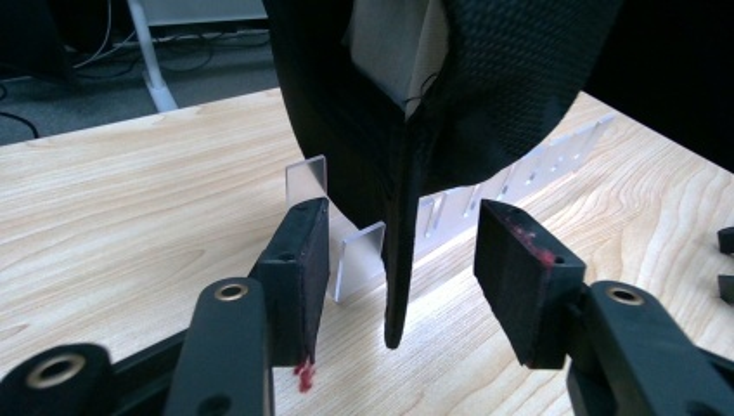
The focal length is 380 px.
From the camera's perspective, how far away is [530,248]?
79 millimetres

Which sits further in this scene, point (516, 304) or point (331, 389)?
point (331, 389)

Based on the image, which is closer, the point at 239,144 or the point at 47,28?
the point at 239,144

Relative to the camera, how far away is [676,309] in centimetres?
28.0

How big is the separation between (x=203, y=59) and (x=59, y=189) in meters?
1.632

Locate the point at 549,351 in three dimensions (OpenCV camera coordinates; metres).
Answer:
(0.038, 0.030, 0.078)

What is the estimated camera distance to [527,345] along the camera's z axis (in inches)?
3.13

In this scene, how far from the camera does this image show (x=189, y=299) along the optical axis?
0.761ft

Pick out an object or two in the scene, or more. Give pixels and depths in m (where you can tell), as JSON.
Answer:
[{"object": "clear slotted strip", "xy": [537, 163]}, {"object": "clear plastic stand", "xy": [359, 260]}, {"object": "cap", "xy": [485, 96], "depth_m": 0.080}]

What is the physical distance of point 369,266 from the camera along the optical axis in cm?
23.6

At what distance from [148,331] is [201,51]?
183.5 cm

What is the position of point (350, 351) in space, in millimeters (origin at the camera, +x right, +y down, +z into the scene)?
(-10, 85, 224)

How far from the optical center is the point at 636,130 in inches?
18.19

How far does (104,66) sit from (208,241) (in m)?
1.720

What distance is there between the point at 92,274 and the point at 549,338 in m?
0.262

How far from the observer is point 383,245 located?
0.735ft

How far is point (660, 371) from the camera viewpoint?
0.051m

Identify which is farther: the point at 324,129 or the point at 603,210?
the point at 603,210
